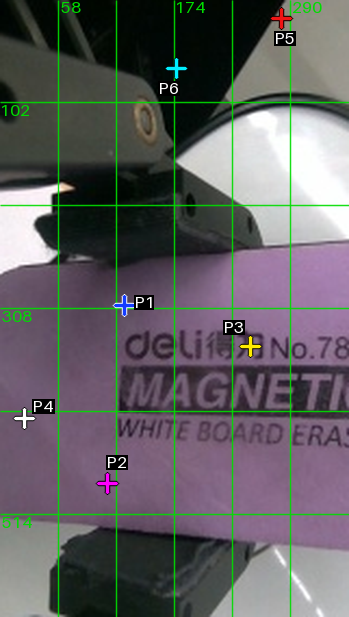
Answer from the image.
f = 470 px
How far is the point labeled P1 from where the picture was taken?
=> Roughly 10.2 centimetres.
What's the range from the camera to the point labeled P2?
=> Roughly 9.5 centimetres.
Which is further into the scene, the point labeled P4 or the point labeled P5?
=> The point labeled P5.
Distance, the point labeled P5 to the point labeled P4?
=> Roughly 162.6 centimetres.
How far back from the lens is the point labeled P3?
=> Roughly 9.2 centimetres.
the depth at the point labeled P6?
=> Roughly 126.4 centimetres.
